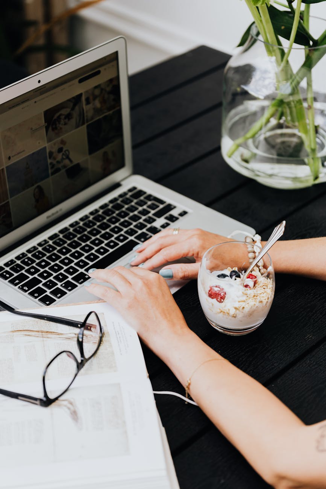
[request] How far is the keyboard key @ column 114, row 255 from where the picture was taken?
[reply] 94.0 cm
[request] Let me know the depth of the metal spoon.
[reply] 84.1 cm
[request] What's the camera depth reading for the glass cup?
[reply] 81.8 cm
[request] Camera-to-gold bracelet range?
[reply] 77.7 cm
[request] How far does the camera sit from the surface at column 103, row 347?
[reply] 80.5 cm
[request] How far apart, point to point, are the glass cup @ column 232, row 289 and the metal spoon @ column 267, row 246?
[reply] 5.9 cm
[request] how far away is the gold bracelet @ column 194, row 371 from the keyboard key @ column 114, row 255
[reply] 20.9 cm
